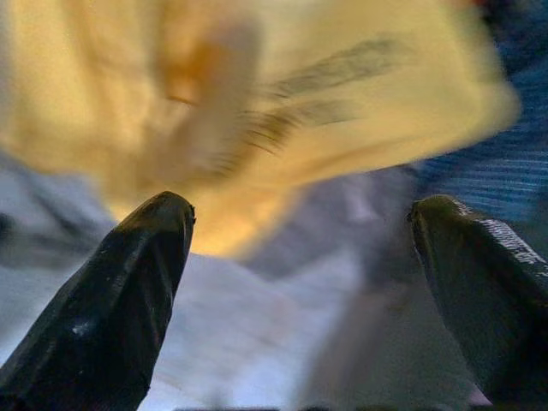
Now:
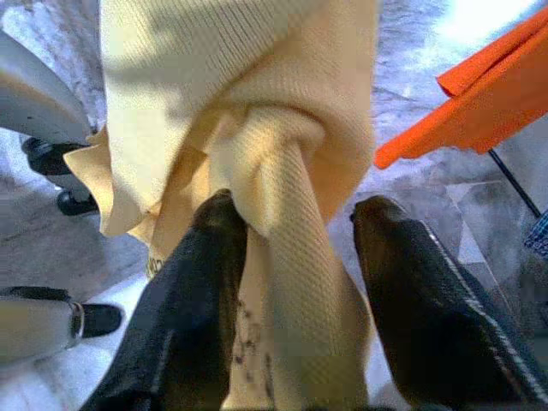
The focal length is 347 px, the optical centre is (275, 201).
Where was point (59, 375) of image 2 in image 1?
out of view
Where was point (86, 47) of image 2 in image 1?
out of view
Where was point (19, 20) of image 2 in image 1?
out of view
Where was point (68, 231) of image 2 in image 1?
out of view
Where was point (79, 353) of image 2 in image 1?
out of view
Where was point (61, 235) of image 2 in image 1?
out of view
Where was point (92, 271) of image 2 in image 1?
out of view
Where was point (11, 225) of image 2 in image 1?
out of view
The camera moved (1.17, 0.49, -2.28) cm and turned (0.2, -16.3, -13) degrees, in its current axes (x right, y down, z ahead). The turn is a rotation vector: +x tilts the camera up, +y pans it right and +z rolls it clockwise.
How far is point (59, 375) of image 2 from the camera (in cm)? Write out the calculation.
Match in image 1: out of view, so can't triangulate
Depth ≈ 66.9 cm
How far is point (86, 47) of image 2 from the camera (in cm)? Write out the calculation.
Match in image 1: out of view, so can't triangulate
Depth ≈ 86.3 cm
